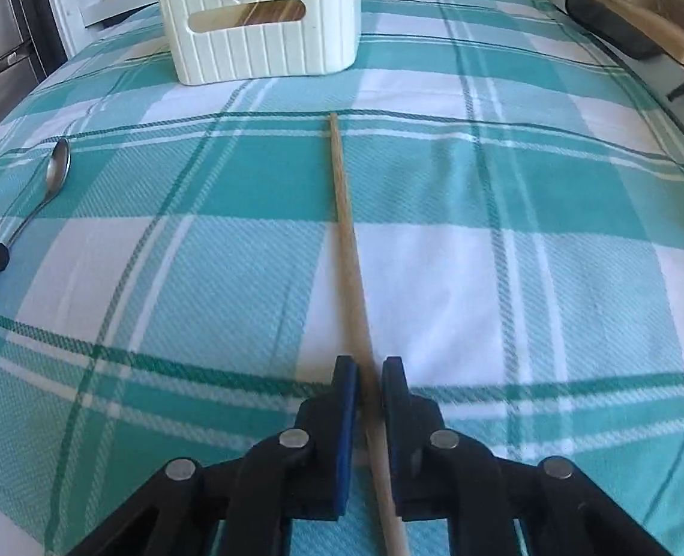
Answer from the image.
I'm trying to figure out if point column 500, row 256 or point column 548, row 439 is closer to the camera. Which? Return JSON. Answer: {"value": "point column 548, row 439"}
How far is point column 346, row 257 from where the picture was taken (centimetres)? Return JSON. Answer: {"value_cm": 15.7}
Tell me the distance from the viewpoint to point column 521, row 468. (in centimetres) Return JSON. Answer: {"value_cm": 6.8}
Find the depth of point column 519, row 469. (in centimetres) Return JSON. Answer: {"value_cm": 6.7}
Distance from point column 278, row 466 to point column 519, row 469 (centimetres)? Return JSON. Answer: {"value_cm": 5.3}
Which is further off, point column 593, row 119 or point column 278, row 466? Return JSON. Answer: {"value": "point column 593, row 119"}
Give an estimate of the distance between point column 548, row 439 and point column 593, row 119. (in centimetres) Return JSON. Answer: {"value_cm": 24.9}
